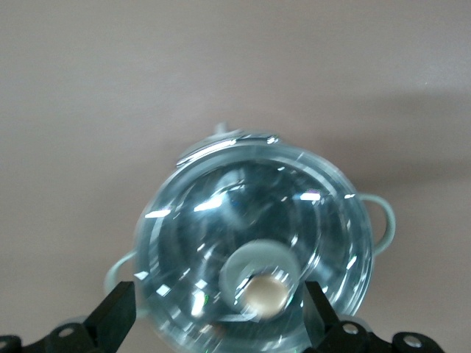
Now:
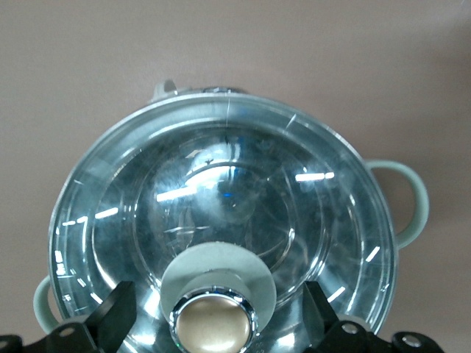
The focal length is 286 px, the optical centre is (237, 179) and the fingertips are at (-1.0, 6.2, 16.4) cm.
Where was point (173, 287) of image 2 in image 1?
[233, 270]
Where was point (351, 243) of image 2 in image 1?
[340, 248]
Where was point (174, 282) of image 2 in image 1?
[235, 267]
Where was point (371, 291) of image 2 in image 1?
[354, 282]
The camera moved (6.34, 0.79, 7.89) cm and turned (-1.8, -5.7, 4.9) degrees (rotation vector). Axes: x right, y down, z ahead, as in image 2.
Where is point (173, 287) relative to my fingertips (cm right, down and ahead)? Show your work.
Match in image 1: (233, 270)
Lens distortion: small
With the camera's turn undone = (233, 270) rotated by (1.8, 5.7, -4.9) degrees = (269, 259)
Disparity in x = 269 − 173 = 96 px
Pixels from centre = 269 − 237 = 32 px
Depth = (focal length × move right − pixels from centre × move ahead) / disparity = (286 × 6.34 − 32 × 7.89) / 96 = (1813.24 − 252.48) / 96 = 1560.76 / 96 = 16.3 cm
Right of the camera = (x − centre x) × depth / focal length = (173 − 237) × 16.3 / 286 = -3.6 cm
Down from the camera = (y − centre y) × depth / focal length = (287 − 179) × 16.3 / 286 = 6.2 cm
From the fingertips = (right, down, depth) − fingertips = (-3.6, 6.2, 16.3) − (-1.0, 6.2, 16.4) = (-2.6, 0.0, -0.1) cm
Is that point where the fingertips would close? maybe
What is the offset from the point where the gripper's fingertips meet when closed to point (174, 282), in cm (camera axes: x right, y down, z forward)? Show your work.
Match in image 1: (235, 267)
Lens distortion: small
With the camera's turn undone = (235, 267) rotated by (1.8, 5.7, -4.9) degrees = (271, 256)
Disparity in x = 271 − 174 = 97 px
Pixels from centre = 271 − 237 = 34 px
Depth = (focal length × move right − pixels from centre × move ahead) / disparity = (286 × 6.34 − 34 × 7.89) / 97 = (1813.24 − 268.26) / 97 = 1544.98 / 97 = 15.9 cm
Right of the camera = (x − centre x) × depth / focal length = (174 − 237) × 15.9 / 286 = -3.5 cm
Down from the camera = (y − centre y) × depth / focal length = (282 − 179) × 15.9 / 286 = 5.7 cm
From the fingertips = (right, down, depth) − fingertips = (-3.5, 5.7, 15.9) − (-1.0, 6.2, 16.4) = (-2.5, -0.5, -0.5) cm
Is that point where the fingertips would close? maybe
